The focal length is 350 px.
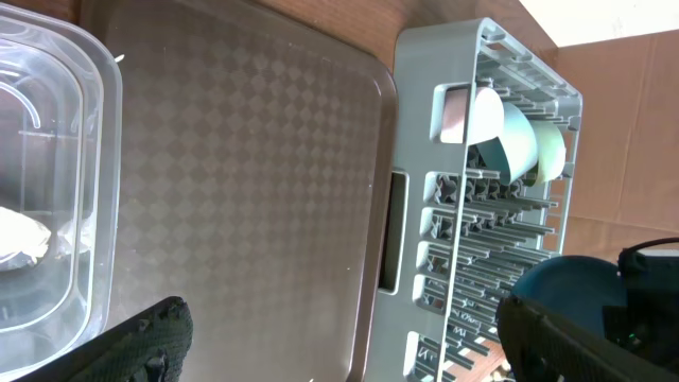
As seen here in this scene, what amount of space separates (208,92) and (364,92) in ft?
0.58

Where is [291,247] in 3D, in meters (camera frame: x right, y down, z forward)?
(-0.050, 0.055, 0.340)

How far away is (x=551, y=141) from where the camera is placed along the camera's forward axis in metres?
0.54

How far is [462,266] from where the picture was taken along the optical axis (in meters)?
0.55

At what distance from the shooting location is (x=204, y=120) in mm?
264

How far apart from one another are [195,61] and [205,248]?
0.14 m

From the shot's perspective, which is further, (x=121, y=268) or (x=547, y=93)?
(x=547, y=93)

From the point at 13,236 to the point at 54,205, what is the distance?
0.085 ft

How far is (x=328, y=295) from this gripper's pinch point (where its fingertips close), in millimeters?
301

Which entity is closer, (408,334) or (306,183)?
(306,183)

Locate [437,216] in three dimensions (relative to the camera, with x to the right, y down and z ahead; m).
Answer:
(0.108, 0.028, 0.389)

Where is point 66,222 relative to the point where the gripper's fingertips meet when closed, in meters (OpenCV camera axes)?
(-0.163, -0.016, 0.108)

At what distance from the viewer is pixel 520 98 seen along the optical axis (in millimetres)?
621

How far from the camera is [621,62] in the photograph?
2.460ft

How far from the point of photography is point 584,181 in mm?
794

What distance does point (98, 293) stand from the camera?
22.4 centimetres

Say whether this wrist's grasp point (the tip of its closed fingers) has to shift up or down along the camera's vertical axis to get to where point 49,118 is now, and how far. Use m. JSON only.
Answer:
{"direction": "up", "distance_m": 0.076}

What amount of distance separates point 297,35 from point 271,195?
0.15 m

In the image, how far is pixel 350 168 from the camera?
15.10 inches

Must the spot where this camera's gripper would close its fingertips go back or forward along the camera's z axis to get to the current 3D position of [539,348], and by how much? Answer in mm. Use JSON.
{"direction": "back", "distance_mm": 22}

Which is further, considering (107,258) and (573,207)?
(573,207)

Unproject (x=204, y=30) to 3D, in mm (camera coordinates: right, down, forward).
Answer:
(-103, -121, 256)

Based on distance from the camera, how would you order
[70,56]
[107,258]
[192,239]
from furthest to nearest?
[192,239] → [107,258] → [70,56]

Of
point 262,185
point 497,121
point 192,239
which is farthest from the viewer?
point 497,121

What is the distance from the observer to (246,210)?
0.983ft

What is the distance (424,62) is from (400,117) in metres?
0.07

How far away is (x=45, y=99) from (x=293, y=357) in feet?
1.00
